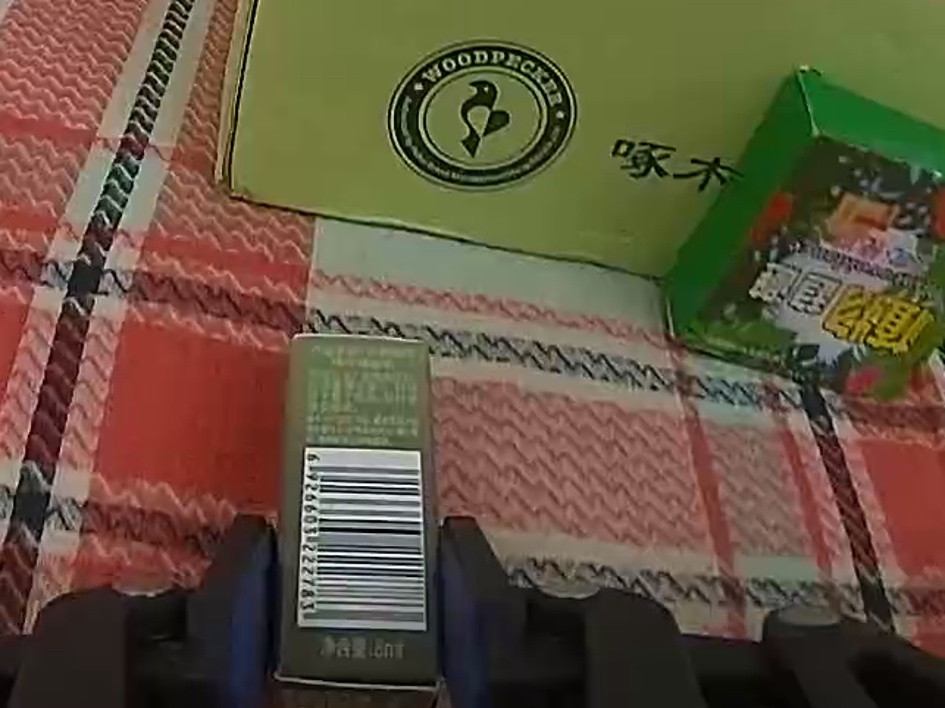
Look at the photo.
1. The small green printed box located at column 847, row 222 sits toward which compass direction, east or west, if this photo was taken with the camera level and looking north?
[A] east
[B] west
[A] east
2. Which side of the image, left or right, is nearer to the small green printed box located at column 847, row 222?
[A] left
[B] right
[B] right
